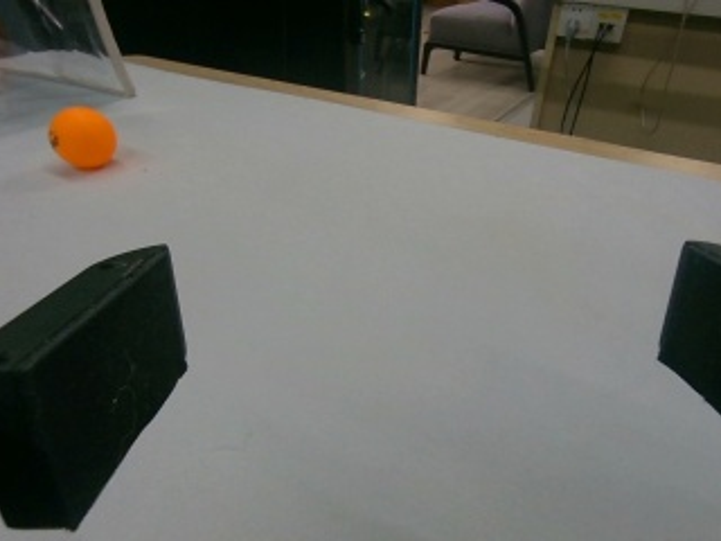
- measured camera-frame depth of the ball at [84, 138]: 33 cm.
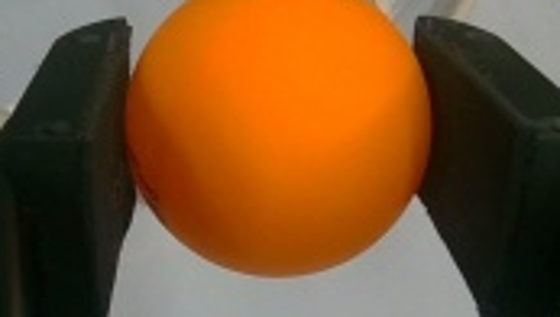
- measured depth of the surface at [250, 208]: 9 cm.
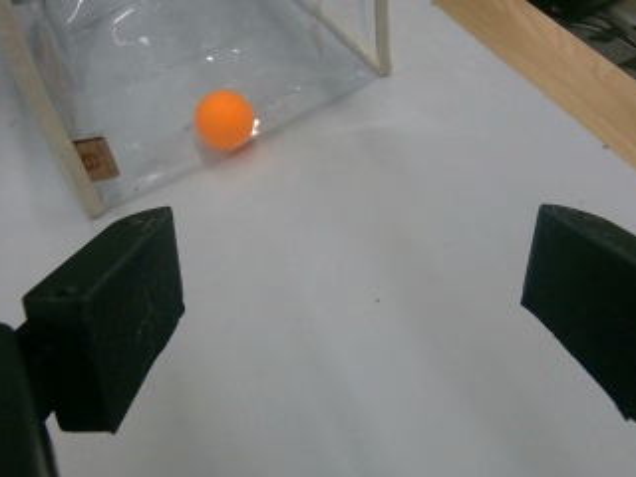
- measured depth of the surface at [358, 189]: 29 cm.
